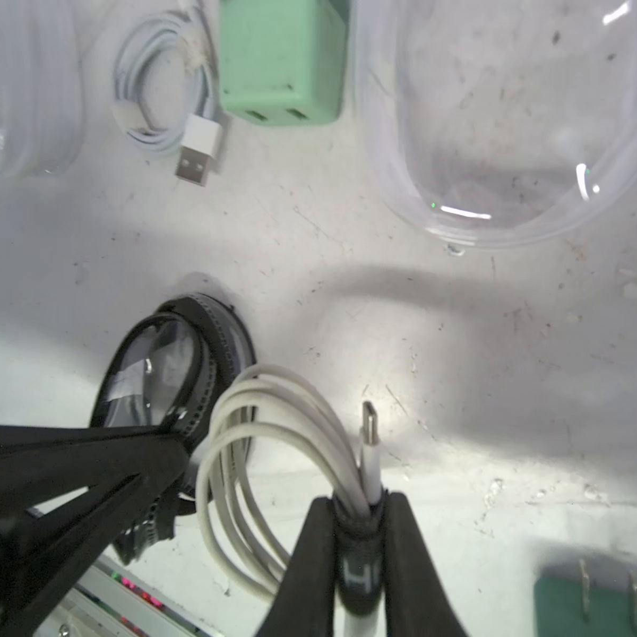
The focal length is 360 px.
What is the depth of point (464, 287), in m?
0.129
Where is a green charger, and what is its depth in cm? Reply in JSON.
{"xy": [283, 38], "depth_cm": 11.7}
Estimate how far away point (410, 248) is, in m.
0.135
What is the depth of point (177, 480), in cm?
14.6
